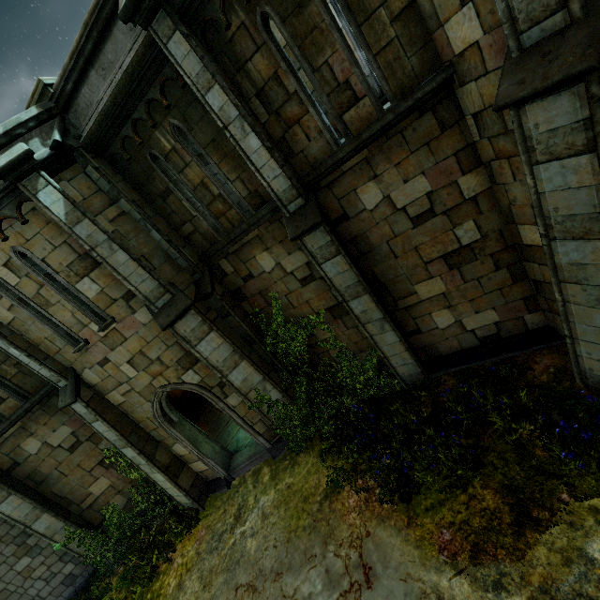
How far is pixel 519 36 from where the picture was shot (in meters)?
3.50

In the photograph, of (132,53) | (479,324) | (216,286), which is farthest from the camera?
(216,286)

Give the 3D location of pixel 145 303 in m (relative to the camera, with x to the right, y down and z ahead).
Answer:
(-3.89, 0.08, 7.57)

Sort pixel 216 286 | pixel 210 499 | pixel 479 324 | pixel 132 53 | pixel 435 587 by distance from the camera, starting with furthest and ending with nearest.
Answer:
pixel 210 499, pixel 216 286, pixel 479 324, pixel 132 53, pixel 435 587

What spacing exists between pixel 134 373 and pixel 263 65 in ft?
26.1

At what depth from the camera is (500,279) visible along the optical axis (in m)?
6.46

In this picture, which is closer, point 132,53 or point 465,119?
point 465,119

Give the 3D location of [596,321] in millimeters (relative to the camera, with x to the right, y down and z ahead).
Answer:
(4648, 330, 4699)

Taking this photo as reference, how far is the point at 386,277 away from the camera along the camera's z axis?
7.14 m

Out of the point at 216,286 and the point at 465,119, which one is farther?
the point at 216,286

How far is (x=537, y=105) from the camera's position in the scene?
363cm

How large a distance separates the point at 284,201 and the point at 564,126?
4509 mm

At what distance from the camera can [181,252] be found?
25.8ft

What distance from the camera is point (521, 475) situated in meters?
5.24

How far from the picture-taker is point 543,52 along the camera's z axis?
3.36 meters

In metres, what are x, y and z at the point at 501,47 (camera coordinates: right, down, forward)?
(2.67, -3.36, 3.99)

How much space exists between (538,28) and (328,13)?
310 centimetres

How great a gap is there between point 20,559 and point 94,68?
14.6 m

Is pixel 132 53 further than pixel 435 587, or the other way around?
pixel 132 53

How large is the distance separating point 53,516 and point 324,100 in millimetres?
14068

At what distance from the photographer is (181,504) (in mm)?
10023

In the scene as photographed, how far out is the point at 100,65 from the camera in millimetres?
5934

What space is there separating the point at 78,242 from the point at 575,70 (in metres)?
9.09
